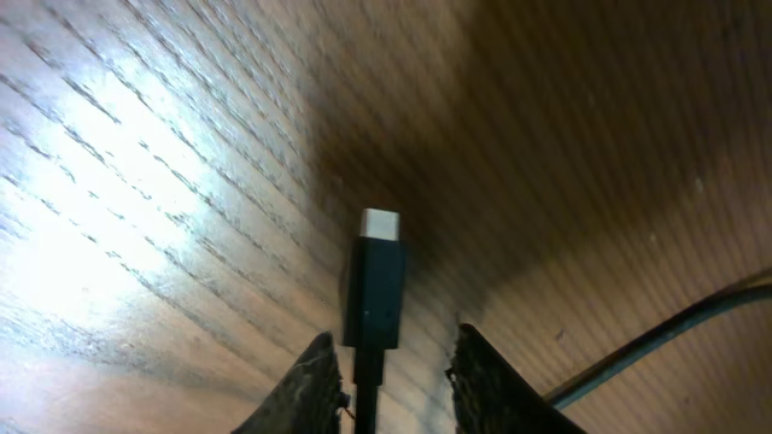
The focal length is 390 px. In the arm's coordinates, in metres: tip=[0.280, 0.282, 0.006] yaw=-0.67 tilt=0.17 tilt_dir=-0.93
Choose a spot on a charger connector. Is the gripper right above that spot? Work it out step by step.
Charger connector: pixel (375, 289)
Going straight down, the gripper lands at: (381, 358)
Offset right in the picture ≈ -0.001 m
Offset up in the picture ≈ 0.019 m
Picture right, in the arm's axes = (cos(yaw), sin(yaw)) = (cos(-0.67), sin(-0.67)) = (0.784, -0.621)
Picture up, in the arm's axes = (-sin(yaw), cos(yaw)) = (0.621, 0.784)
Move = offset right · picture right + offset up · picture up = -0.001 · (0.784, -0.621) + 0.019 · (0.621, 0.784) = (0.011, 0.016) m
Target = tip + move = (0.280, 0.282) + (0.011, 0.016) = (0.291, 0.298) m
Length of the move = √(0.011² + 0.016²) = 0.019 m
Lined up (within 0.02 m)? 0.019 < 0.02, so yes
